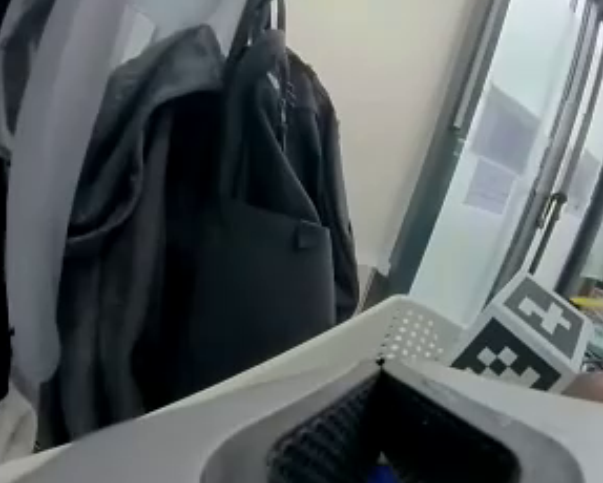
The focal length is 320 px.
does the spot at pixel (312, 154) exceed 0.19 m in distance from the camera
yep

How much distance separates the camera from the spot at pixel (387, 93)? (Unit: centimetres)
94.7 cm, roughly.

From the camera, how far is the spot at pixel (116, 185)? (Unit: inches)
Estimated at 13.0 in.

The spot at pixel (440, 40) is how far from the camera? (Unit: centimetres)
91.5 cm, roughly.

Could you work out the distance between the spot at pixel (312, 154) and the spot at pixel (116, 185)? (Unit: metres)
It's about 0.263 m.

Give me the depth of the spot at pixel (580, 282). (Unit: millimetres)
1920 mm from the camera.

